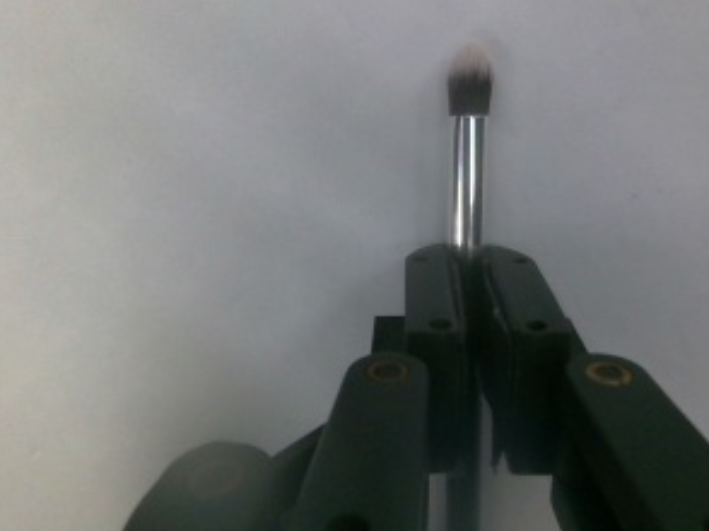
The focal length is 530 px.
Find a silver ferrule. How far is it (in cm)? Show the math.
Position in the image: (466, 167)
Edge pixels: (464, 256), (469, 117)
Size in pixels = √((469 - 464)² + (256 - 117)²) = 139 px
Physical size ≈ 2.6 cm
Distance from the camera = focal length · physical size / size in pixels = 530 · 2.6 / 139 = 9.9 cm
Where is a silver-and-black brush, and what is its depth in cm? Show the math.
Position in the image: (471, 78)
Edge pixels: (470, 47), (470, 261)
Size in pixels = 261 - 47 = 214 px
Physical size ≈ 3.9 cm
Distance from the camera = focal length · physical size / size in pixels = 530 · 3.9 / 214 = 9.7 cm
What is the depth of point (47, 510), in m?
0.124
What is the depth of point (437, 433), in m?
0.072
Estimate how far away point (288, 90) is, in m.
0.099
